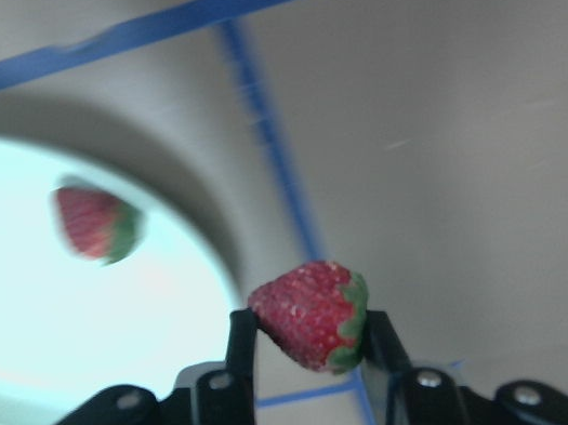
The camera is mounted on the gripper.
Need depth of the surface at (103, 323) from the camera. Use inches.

10.2 in

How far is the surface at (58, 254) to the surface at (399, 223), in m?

0.159 m

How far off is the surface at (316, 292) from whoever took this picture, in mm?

136 mm

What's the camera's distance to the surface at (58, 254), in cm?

23.2 cm

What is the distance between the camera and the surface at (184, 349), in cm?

26.4 cm

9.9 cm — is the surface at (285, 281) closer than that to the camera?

no

